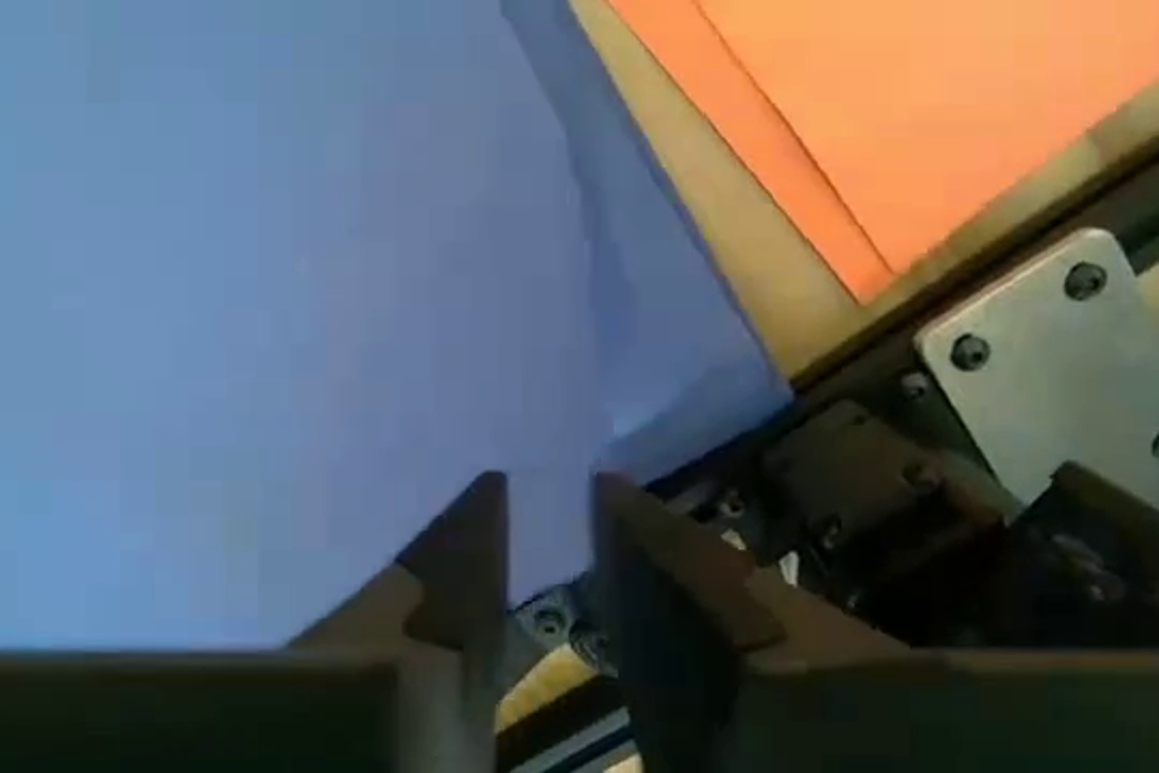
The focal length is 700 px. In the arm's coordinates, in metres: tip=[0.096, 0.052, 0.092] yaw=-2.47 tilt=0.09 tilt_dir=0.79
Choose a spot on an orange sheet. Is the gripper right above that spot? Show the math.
Orange sheet: at (677, 33)
Spot straight below the gripper: (564, 332)
Offset right in the image ≈ 0.025 m
Offset up in the image ≈ 0.077 m
Image right, in the arm's axes = (cos(yaw), sin(yaw)) = (cos(-2.47), sin(-2.47)) = (-0.783, -0.622)
Image up, in the arm's axes = (-sin(yaw), cos(yaw)) = (0.622, -0.783)
Move = offset right · image right + offset up · image up = 0.025 · (-0.783, -0.622) + 0.077 · (0.622, -0.783) = (0.028, -0.076) m
Target = tip + move = (0.096, 0.052) + (0.028, -0.076) = (0.124, -0.024) m
Distance to move = √(0.028² + (-0.076)²) = 0.081 m
Lined up (within 0.02 m)? 0.081 ≥ 0.02, so no
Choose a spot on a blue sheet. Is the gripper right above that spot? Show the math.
Blue sheet: at (224, 267)
Spot straight below the gripper: (564, 332)
Offset right in the image ≈ -0.097 m
Offset up in the image ≈ 0.016 m
Image right, in the arm's axes = (cos(yaw), sin(yaw)) = (cos(-2.47), sin(-2.47)) = (-0.783, -0.622)
Image up, in the arm's axes = (-sin(yaw), cos(yaw)) = (0.622, -0.783)
Move = offset right · image right + offset up · image up = -0.097 · (-0.783, -0.622) + 0.016 · (0.622, -0.783) = (0.086, 0.048) m
Target = tip + move = (0.096, 0.052) + (0.086, 0.048) = (0.182, 0.100) m
Distance to move = √(0.086² + 0.048²) = 0.098 m
Lined up (within 0.02 m)? 0.098 ≥ 0.02, so no
